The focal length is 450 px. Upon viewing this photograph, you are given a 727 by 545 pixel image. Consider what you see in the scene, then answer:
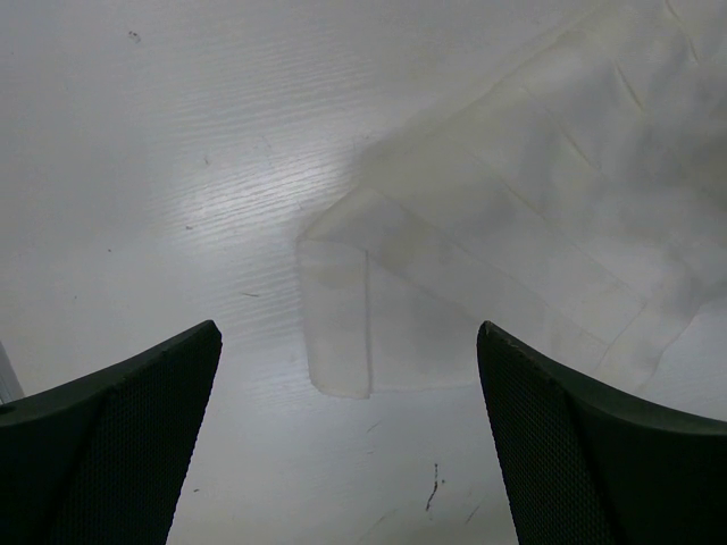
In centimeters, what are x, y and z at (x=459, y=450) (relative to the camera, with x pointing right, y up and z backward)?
(6.9, -12.5, -32.0)

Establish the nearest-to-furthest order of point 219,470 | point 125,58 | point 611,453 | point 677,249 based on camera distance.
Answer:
point 611,453, point 125,58, point 677,249, point 219,470

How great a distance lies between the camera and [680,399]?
0.313m

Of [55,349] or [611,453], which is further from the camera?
[55,349]

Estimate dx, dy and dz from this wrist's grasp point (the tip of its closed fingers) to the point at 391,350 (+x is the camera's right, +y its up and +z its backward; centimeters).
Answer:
(2.5, -3.3, -15.3)

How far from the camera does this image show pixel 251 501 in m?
0.328

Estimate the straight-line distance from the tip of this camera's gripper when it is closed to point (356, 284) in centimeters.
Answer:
14.4

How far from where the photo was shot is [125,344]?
300 mm

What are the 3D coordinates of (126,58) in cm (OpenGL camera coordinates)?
(-14.1, 13.0, -26.2)

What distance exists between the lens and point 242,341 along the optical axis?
11.83 inches

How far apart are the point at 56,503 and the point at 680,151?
0.333m

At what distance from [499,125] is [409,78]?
0.201ft

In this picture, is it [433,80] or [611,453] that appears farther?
[433,80]

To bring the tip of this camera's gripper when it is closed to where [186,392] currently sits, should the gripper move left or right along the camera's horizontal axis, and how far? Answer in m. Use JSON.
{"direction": "left", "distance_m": 0.042}

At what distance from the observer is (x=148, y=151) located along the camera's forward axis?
0.273 m

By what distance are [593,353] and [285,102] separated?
0.261 m

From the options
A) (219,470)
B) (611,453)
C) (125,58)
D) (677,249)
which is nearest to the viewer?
(611,453)

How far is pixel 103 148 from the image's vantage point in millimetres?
273

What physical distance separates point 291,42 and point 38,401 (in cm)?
24.2

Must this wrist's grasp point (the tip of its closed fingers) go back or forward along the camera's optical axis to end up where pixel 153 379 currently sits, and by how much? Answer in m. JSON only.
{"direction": "back", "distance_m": 0.048}

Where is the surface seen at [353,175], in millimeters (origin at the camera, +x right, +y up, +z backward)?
(-6, 63, -278)

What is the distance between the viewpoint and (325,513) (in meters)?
0.331

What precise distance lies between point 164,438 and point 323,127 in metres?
0.211

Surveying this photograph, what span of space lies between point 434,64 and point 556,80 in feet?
0.239

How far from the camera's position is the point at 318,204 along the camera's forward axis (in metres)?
0.281

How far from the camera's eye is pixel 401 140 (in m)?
0.273

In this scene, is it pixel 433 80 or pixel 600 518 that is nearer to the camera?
pixel 600 518
